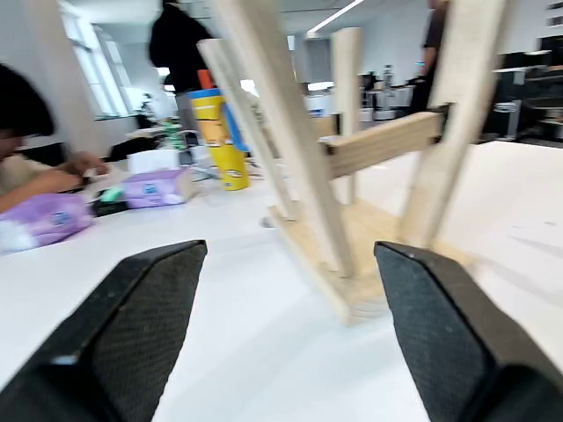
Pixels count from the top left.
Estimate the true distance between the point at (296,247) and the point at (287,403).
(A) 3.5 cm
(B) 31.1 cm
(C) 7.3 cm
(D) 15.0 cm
(D)
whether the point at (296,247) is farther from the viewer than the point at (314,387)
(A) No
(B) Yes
(B)
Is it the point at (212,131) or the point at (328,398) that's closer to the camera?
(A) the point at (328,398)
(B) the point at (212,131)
(A)
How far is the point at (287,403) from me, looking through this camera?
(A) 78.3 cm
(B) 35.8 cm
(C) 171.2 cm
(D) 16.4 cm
(D)
